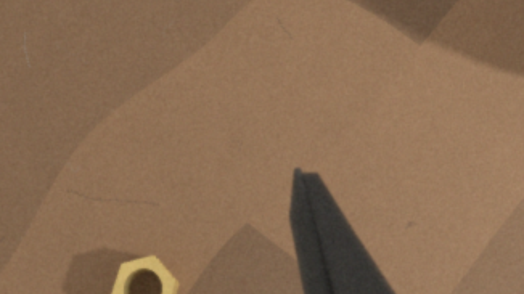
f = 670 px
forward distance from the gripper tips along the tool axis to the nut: 4.0 cm
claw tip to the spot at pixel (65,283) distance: 9.2 cm
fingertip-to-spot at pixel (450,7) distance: 14.2 cm
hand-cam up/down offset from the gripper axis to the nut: down 6.9 cm
